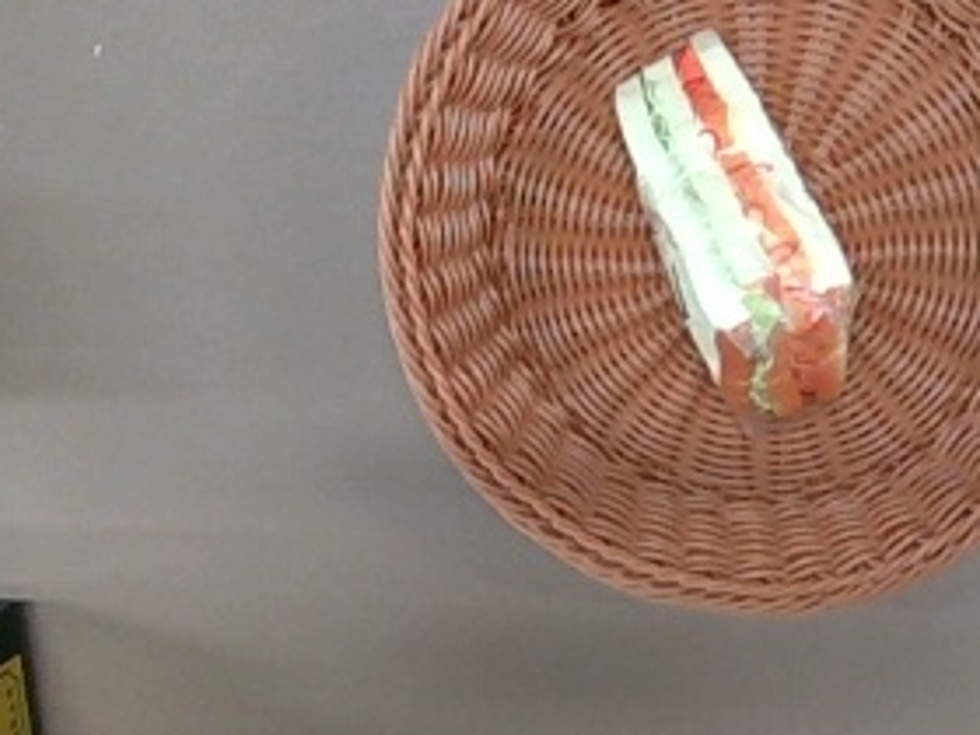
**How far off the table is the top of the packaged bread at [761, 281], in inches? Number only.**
5.2

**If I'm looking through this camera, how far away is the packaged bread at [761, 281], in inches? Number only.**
17.5

